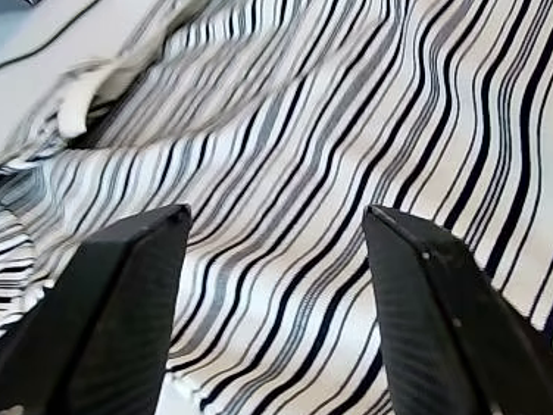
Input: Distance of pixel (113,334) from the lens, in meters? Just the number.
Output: 0.065
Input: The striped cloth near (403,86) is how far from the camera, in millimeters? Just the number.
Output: 205
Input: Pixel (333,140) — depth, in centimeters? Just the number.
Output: 20.7
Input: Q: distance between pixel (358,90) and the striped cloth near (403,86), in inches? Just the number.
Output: 0.9
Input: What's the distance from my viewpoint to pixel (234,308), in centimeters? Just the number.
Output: 18.1
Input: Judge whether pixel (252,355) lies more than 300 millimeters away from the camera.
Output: no
